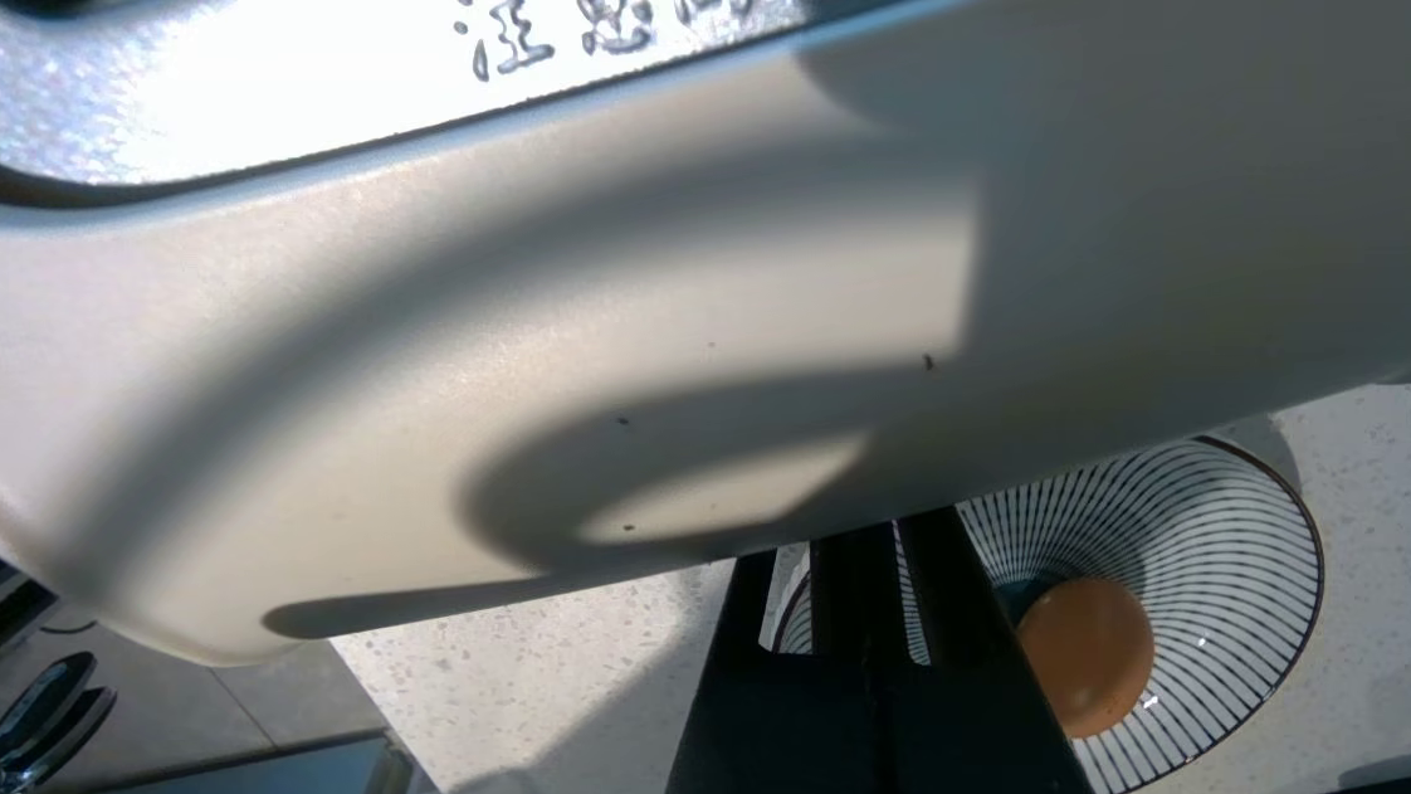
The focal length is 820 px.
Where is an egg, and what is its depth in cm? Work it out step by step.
Position in the image: (1082, 627)
Endpoints: (1060, 583), (1125, 714)
Size in the image = sqrt((1125 - 1060)**2 + (714 - 583)**2) = 146 px
Real size ~ 4.4 cm
Distance = focal length * real size / size in the image = 820 * 4.4 / 146 = 24.7 cm
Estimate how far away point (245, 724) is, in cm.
144.0
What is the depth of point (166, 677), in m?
1.37
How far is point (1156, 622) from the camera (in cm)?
29.3
